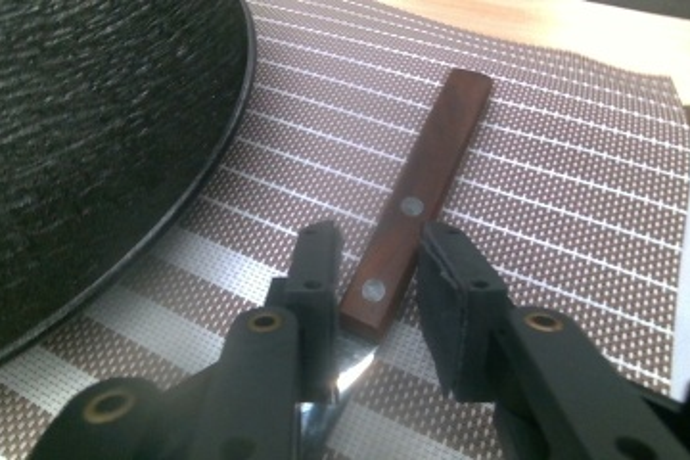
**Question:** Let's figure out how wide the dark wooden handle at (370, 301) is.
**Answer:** About 1.2 cm

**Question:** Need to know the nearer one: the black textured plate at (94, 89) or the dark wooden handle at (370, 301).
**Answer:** The dark wooden handle

